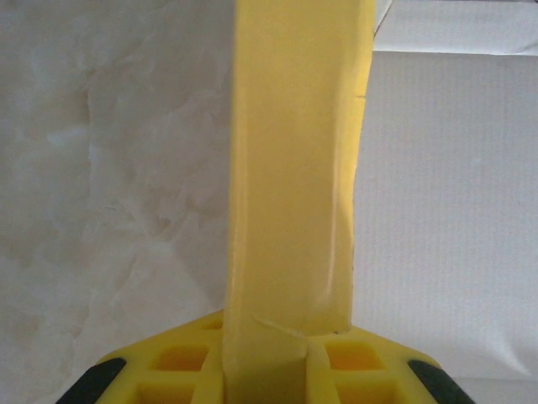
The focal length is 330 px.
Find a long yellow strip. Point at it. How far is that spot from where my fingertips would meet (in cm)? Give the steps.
Where the fingertips would meet: at (266, 325), depth ≈ 9.4 cm
Long yellow strip: at (301, 63), depth ≈ 6.2 cm
Forward = object depth − fingertip depth = 6.2 − 9.4 = -3.2 cm
Right of the fingertips ≈ 0.6 cm
Down from the fingertips ≈ -6.1 cm
Distance = √(forward² + right² + down²) = √((-3.2)² + 0.6² + (-6.1)²) = 6.9 cm
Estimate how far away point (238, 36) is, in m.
0.062
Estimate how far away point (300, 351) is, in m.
0.064
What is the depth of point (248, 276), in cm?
6.3
